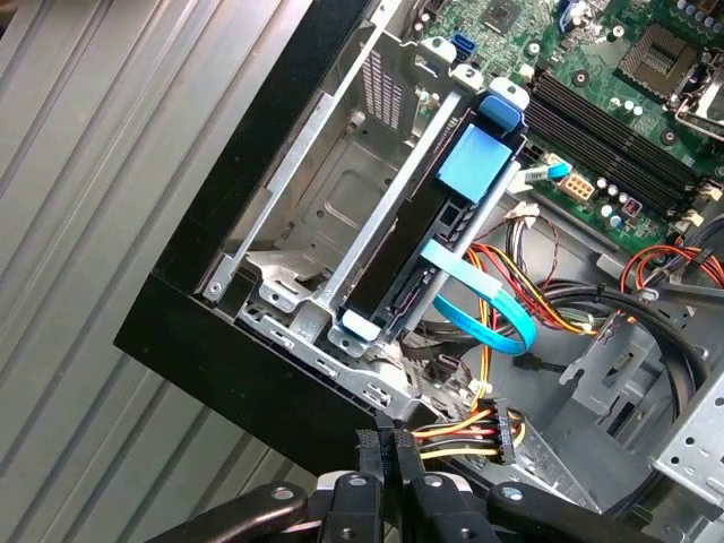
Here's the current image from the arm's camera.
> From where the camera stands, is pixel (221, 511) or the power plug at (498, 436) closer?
pixel (221, 511)
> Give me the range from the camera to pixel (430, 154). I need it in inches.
7.5
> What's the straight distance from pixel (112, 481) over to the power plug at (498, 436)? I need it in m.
0.347
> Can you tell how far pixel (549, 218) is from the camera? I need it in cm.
32.8
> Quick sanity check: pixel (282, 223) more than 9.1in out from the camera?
yes
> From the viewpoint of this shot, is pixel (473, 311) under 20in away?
yes
